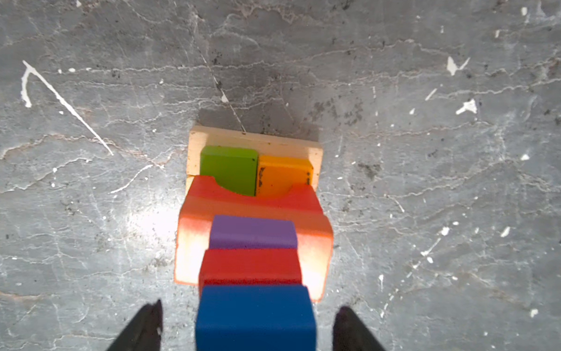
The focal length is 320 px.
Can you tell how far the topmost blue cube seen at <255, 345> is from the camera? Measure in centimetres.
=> 8.0
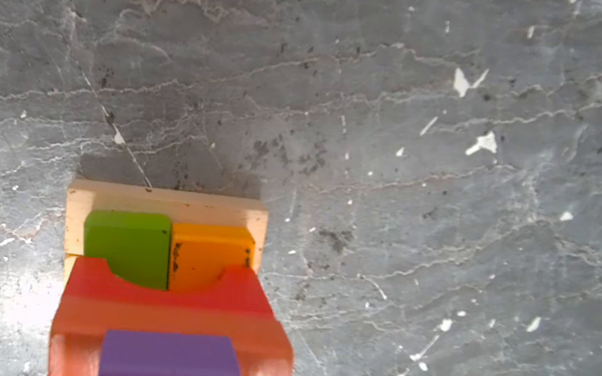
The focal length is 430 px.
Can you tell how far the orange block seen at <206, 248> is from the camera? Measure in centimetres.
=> 14.1
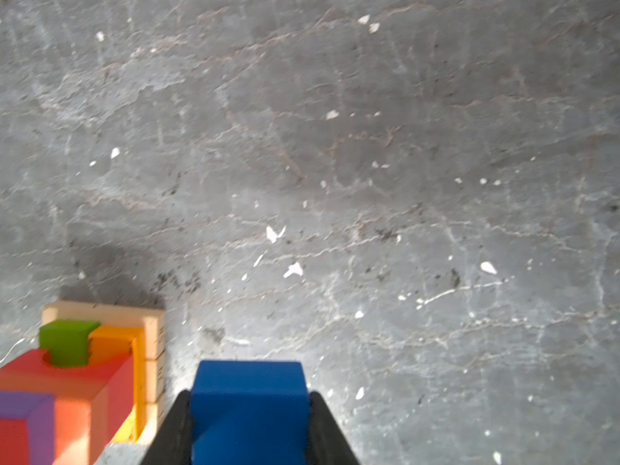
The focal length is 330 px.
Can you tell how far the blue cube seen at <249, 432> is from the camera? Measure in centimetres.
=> 8.1
